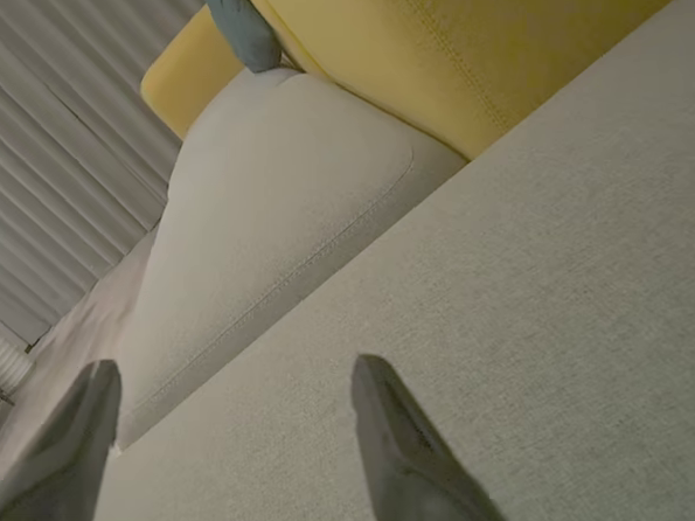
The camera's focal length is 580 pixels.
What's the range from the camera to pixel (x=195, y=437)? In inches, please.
16.3 in.
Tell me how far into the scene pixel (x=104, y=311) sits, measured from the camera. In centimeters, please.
297.2 cm.
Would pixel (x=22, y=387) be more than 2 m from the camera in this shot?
Yes.
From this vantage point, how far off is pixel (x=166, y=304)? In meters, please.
0.799 m.
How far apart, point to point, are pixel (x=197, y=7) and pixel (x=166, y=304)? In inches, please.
124.6 in.
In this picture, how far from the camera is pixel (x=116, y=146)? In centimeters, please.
364.7 cm.
